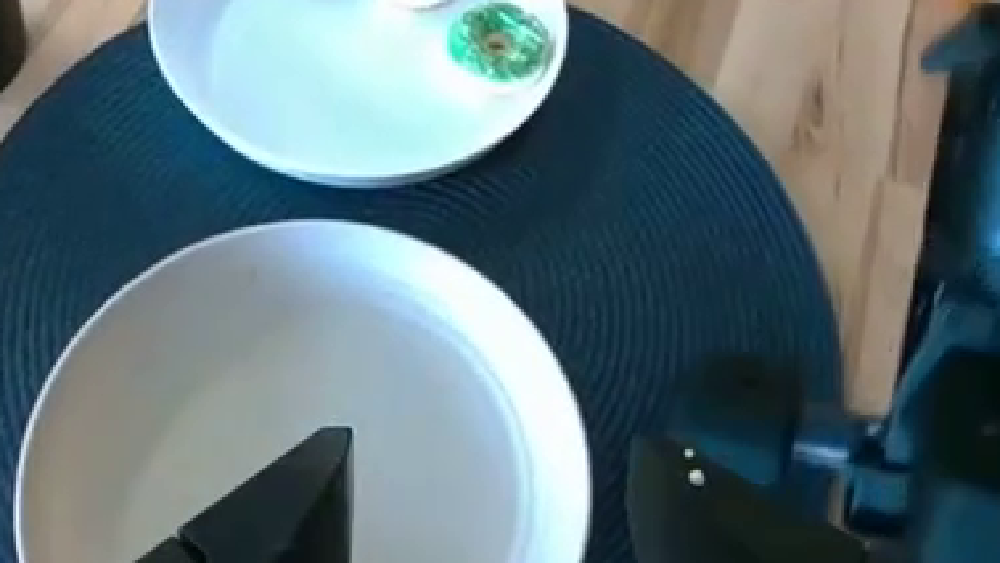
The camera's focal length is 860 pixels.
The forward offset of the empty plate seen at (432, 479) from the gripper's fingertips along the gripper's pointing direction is 19.0 cm.
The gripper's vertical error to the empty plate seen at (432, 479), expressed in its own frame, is 11.0 cm down.
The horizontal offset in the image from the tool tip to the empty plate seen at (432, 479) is 1.1 cm left.
